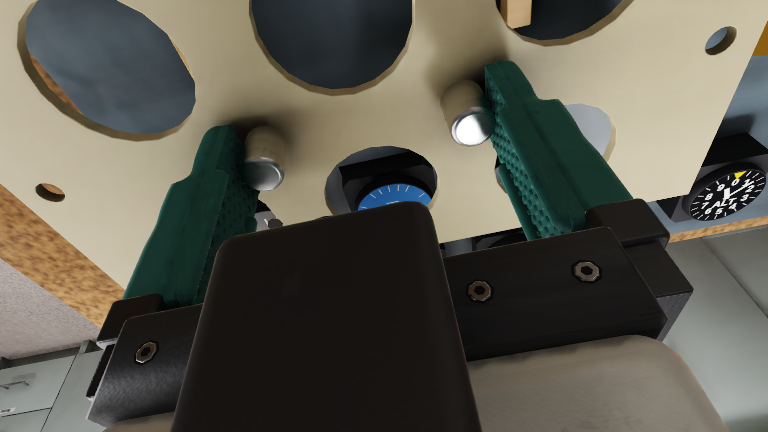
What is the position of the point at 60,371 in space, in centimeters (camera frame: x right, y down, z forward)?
(-141.1, 67.8, 178.4)

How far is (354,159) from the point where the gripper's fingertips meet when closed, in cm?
8.9

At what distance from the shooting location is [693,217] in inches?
11.43

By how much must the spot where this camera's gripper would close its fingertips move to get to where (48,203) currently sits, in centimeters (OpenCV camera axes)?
(-13.2, 2.9, 1.6)

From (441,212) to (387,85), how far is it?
7.1cm

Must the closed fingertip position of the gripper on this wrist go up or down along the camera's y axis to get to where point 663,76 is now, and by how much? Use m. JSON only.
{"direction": "up", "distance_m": 0.019}

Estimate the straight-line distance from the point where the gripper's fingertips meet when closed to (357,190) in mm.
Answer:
90

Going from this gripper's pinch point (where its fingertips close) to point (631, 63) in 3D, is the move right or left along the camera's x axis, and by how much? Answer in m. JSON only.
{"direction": "right", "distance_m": 0.098}

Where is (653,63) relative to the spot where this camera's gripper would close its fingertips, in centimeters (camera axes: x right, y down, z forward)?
(10.6, -2.2, -0.5)

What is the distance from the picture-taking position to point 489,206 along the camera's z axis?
194 mm

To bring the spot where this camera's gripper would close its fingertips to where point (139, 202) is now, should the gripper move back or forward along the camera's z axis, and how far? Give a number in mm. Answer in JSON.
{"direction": "forward", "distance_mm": 20}

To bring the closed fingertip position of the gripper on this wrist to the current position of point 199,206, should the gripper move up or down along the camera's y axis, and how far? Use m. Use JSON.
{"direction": "down", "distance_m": 0.031}

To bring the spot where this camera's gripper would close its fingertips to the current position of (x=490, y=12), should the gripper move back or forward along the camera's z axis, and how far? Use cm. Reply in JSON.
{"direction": "back", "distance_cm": 2.3}

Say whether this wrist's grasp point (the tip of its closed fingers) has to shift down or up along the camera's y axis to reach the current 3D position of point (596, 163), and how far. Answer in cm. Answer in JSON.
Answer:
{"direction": "down", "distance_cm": 2.1}

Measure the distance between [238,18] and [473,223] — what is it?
0.439 ft

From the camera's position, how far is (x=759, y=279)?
1.463 metres

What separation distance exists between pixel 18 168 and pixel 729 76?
0.900ft

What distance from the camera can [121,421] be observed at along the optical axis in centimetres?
6.9

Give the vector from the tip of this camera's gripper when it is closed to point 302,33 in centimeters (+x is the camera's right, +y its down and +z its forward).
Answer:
(-3.4, -5.9, 5.4)

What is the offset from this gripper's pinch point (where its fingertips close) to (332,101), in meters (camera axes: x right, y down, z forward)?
(-0.011, -0.008, -0.006)
